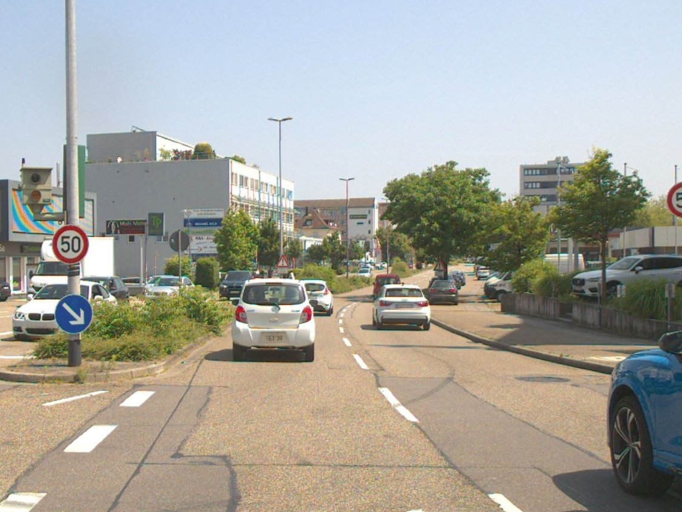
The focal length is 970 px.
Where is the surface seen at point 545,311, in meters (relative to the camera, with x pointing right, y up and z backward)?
(7.77, -2.02, -37.65)

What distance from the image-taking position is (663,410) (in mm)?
7066

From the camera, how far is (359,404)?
1251 centimetres

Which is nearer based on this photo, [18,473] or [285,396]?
[18,473]

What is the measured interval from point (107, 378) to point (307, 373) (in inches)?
140

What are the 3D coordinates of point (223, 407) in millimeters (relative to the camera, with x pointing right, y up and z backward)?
(-1440, -1761, -11764)

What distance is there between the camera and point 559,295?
38218mm

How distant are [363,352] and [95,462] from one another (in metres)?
13.6

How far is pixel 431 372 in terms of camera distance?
1692 centimetres

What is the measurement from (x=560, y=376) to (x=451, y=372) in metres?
1.82

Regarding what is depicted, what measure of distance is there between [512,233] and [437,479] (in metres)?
39.8

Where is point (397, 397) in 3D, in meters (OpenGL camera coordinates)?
(0.76, -1.84, -13.29)

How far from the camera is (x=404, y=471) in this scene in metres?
8.07

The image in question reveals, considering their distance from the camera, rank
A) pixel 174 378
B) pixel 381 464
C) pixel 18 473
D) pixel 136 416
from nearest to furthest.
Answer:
pixel 18 473 → pixel 381 464 → pixel 136 416 → pixel 174 378

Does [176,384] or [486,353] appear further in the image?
[486,353]

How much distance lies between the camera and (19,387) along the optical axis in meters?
13.8

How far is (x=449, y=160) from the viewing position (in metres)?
76.5

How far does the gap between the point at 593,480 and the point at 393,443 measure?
2163 millimetres

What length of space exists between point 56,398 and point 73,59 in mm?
5496

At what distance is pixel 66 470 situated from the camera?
766 cm

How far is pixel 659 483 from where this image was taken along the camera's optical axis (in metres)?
7.24

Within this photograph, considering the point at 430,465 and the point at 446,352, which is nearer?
the point at 430,465

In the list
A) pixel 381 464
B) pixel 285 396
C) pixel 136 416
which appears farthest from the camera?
pixel 285 396
